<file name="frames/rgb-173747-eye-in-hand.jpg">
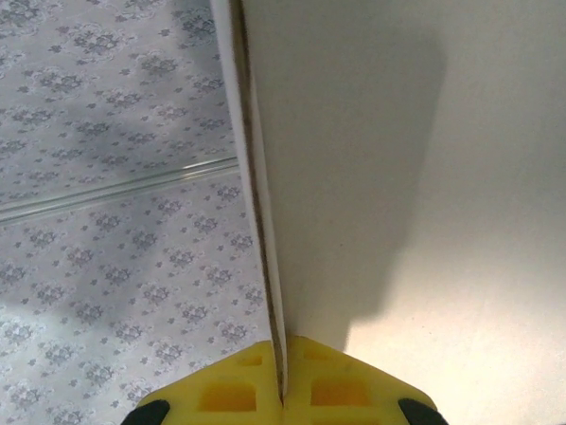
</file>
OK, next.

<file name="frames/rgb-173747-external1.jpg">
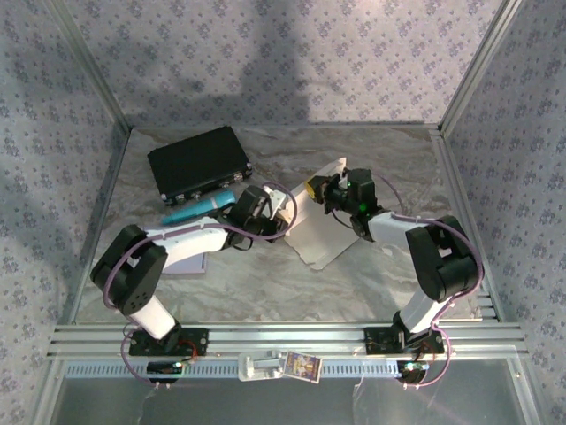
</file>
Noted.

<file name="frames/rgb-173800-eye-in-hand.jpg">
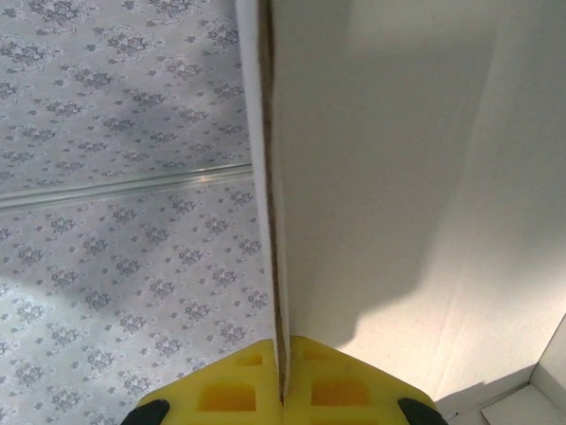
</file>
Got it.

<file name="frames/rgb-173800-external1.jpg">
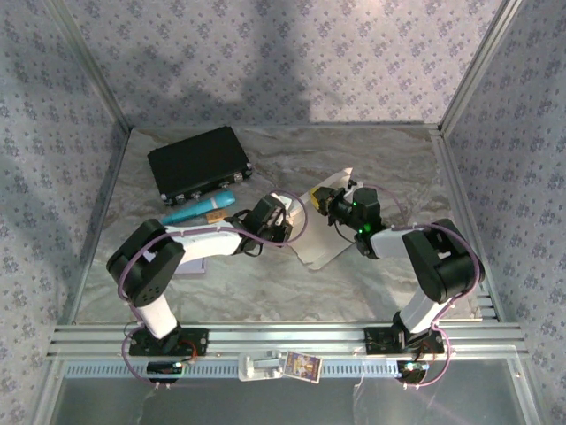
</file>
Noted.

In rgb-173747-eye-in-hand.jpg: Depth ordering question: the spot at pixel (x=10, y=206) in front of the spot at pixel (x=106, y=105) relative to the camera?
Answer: No
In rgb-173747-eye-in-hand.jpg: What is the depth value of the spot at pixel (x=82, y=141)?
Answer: Roughly 62.1 centimetres.
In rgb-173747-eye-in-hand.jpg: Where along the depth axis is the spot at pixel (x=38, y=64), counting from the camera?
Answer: Around 45.0 centimetres.
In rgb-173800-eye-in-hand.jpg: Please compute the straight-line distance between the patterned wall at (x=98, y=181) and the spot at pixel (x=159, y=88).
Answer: I'd say 33.3 centimetres.
